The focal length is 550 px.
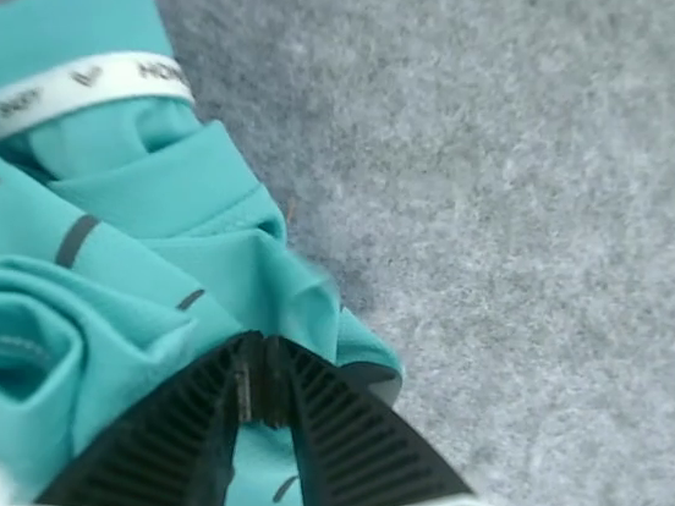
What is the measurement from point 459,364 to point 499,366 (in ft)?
0.038

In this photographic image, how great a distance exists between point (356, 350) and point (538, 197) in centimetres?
7.2

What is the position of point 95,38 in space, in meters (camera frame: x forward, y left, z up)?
(0.116, 0.051, 0.046)

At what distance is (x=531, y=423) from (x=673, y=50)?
0.371ft

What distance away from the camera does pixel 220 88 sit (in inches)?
5.97

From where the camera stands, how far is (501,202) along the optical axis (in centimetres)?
15.9

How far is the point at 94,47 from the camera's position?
0.381 ft

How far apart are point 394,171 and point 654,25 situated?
8.3cm

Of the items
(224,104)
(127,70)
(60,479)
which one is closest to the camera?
(60,479)

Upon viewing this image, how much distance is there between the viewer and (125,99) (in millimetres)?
116

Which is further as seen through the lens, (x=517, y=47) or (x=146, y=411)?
(x=517, y=47)

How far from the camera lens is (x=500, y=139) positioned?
157 mm

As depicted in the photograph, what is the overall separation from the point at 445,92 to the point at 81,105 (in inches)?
3.70

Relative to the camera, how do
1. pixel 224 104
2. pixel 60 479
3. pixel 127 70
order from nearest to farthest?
1. pixel 60 479
2. pixel 127 70
3. pixel 224 104

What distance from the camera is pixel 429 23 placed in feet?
0.502

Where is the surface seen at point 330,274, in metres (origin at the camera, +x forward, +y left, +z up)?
(0.158, 0.002, -0.006)

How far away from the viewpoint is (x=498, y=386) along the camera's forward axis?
0.539 feet

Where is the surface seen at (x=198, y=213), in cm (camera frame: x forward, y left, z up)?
(11.8, 3.0, 0.9)

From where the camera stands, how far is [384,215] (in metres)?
0.157

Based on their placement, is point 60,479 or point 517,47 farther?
point 517,47

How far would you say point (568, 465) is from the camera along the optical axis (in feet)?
0.551

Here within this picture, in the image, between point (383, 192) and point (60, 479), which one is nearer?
point (60, 479)

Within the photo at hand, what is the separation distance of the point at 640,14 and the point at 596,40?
1.4 cm
